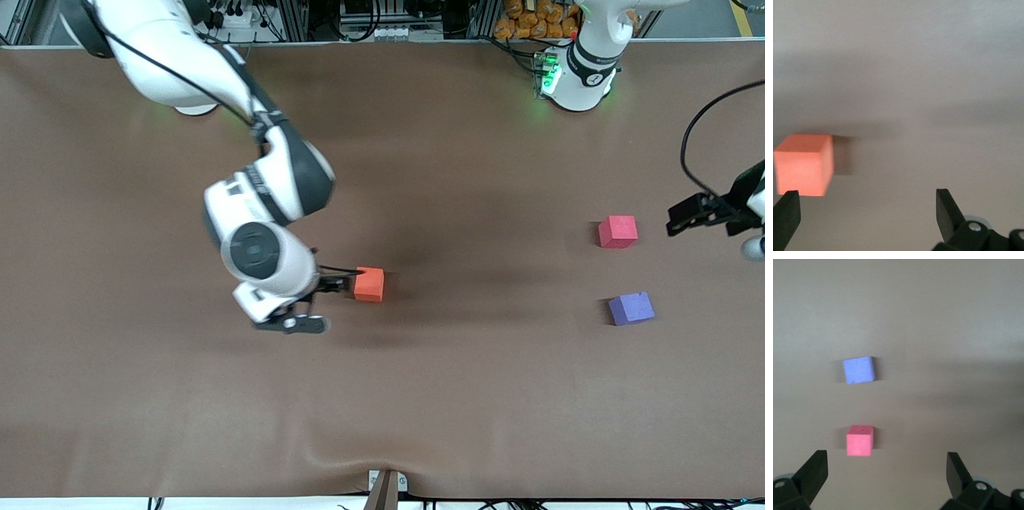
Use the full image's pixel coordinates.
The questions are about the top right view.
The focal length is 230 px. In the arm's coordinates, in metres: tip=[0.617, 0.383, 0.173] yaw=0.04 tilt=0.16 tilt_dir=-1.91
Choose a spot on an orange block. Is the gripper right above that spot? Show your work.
Orange block: pixel (803, 165)
Spot straight below the gripper: (882, 117)
Gap right in the image ≈ -0.089 m
Gap up in the image ≈ -0.035 m
Image right, in the arm's axes = (cos(yaw), sin(yaw)) = (cos(0.04), sin(0.04)) = (0.999, 0.040)
Image up, in the arm's axes = (-sin(yaw), cos(yaw)) = (-0.040, 0.999)
Move = gap right × image right + gap up × image up = -0.089 × (0.999, 0.040) + (-0.035) × (-0.040, 0.999) = (-0.088, -0.039) m
New position = tip + move = (0.617, 0.383) + (-0.088, -0.039) = (0.529, 0.344) m
Length of the move = √((-0.088)² + (-0.039)²) = 0.096 m
Lined up (within 0.02 m)? 0.096 ≥ 0.02, so no
